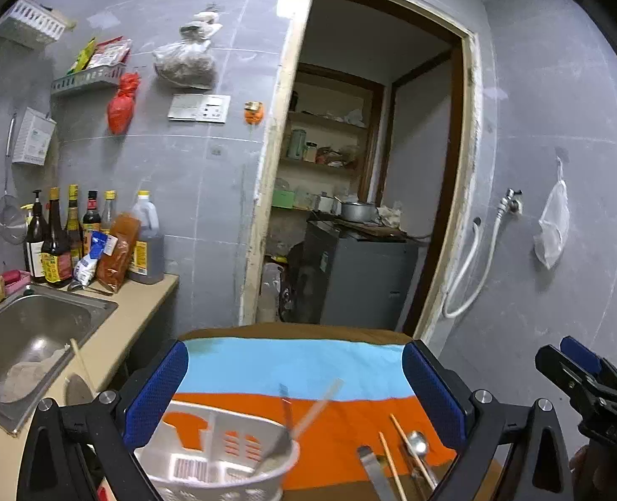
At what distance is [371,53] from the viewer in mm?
1647

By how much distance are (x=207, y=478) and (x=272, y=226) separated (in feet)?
6.393

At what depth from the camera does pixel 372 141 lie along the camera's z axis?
1.922 m

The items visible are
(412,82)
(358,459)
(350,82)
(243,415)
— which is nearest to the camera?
(243,415)

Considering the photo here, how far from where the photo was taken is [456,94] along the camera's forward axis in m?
0.822

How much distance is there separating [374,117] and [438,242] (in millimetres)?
1408

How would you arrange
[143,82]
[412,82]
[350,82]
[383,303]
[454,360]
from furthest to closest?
[350,82] → [412,82] → [383,303] → [454,360] → [143,82]

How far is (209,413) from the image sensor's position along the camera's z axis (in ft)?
0.574

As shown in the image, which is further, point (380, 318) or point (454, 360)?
point (380, 318)

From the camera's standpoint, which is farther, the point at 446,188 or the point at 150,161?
the point at 446,188

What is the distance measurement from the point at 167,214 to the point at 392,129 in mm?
1748

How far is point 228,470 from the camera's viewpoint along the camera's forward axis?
19.2 centimetres

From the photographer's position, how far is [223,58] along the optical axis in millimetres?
579

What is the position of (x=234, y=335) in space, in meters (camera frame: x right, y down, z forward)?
(-0.147, 0.167, 0.477)

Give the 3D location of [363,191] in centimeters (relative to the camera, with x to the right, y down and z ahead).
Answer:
(44.2, -47.7, 201.1)

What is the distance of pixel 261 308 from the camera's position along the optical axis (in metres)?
1.726

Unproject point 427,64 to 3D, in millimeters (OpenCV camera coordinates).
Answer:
(783, -1219, 1227)

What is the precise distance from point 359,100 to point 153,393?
2387 mm

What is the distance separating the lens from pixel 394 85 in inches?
67.42

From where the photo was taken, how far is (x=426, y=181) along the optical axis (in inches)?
52.18

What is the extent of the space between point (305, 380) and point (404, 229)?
1.323m

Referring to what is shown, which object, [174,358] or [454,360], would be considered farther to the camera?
[454,360]

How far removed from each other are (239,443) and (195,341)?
0.972 ft
